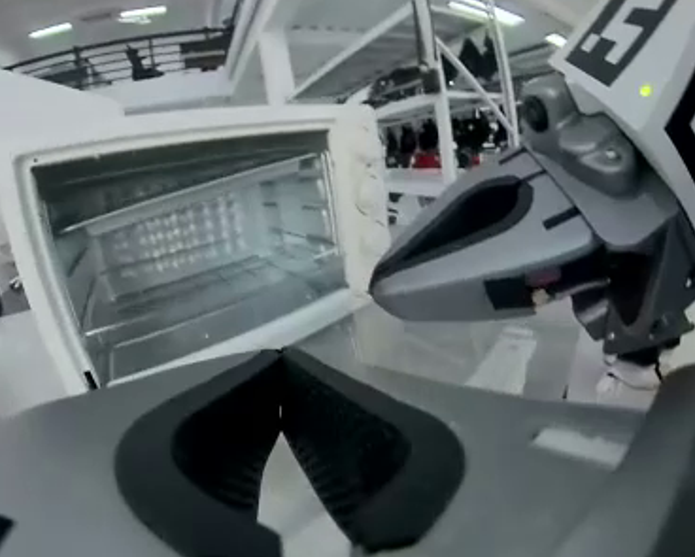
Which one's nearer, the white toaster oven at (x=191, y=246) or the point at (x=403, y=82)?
white toaster oven at (x=191, y=246)

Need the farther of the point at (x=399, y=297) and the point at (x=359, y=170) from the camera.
point at (x=359, y=170)

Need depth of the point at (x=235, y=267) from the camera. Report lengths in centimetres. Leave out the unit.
49.8

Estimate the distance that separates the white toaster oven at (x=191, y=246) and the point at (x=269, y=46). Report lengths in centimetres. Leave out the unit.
287.5

